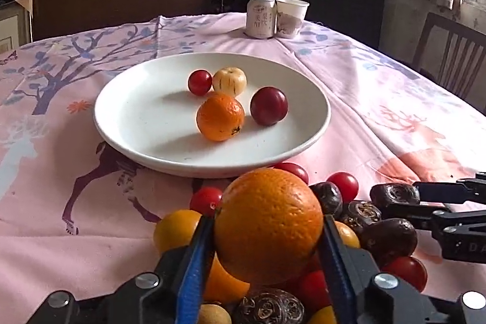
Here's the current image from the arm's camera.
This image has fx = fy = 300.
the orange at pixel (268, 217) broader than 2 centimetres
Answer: yes
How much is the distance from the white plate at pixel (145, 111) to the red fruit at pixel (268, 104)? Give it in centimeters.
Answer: 14.3 centimetres
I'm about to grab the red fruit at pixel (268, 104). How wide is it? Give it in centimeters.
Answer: 4.0 centimetres
